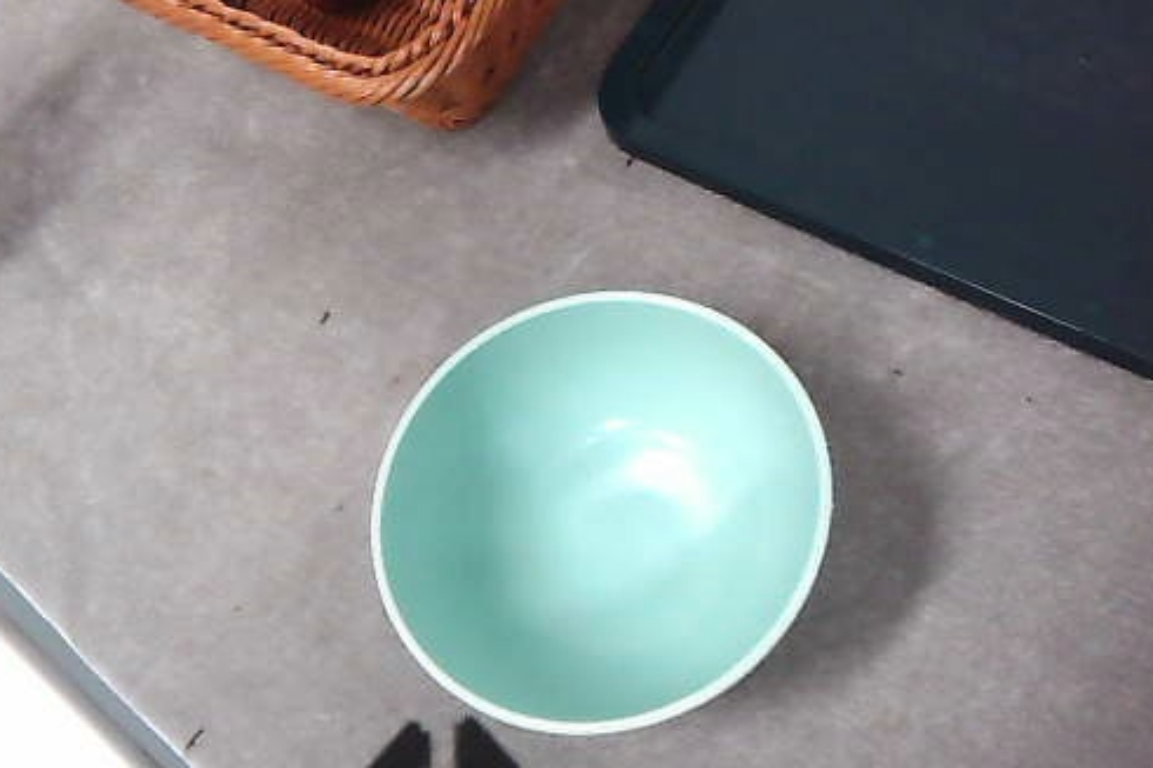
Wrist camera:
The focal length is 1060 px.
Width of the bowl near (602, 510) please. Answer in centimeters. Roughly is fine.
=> About 12 centimeters
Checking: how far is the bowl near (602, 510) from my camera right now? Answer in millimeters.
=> About 327 millimeters
